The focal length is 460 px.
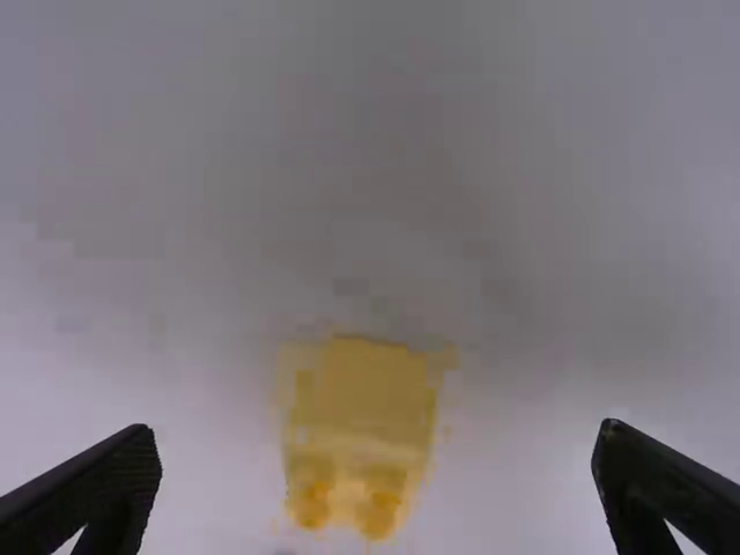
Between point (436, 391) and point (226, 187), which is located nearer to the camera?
point (226, 187)

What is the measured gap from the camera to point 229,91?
0.077 m

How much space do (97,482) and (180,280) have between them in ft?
0.146

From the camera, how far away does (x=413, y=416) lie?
111 millimetres

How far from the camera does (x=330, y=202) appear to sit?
88 mm

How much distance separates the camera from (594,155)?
0.078 metres

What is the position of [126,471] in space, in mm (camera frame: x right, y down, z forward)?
(-46, 35, 84)

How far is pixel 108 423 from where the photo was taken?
5.64 inches

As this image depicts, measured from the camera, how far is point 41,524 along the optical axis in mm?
63

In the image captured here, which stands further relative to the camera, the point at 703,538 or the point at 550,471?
the point at 550,471

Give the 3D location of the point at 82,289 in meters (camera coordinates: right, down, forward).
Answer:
(-0.070, 0.002, 0.109)

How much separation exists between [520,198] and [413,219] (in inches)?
0.80

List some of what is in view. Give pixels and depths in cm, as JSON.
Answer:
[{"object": "block", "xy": [364, 417], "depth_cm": 10.8}]

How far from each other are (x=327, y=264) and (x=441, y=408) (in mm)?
54

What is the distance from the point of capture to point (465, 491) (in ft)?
0.480

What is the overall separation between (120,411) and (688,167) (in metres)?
0.156

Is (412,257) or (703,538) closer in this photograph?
(703,538)

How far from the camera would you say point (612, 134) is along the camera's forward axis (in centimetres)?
7.5
